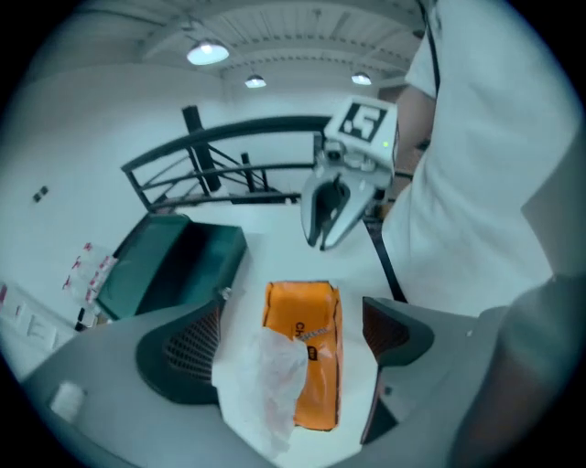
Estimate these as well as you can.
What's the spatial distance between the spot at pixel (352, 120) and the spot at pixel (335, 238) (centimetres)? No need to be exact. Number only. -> 13
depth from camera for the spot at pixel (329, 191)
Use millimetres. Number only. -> 166
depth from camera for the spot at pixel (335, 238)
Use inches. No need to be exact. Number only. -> 5
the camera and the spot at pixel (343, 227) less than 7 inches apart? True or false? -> true
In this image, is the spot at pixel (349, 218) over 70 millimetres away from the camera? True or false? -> true
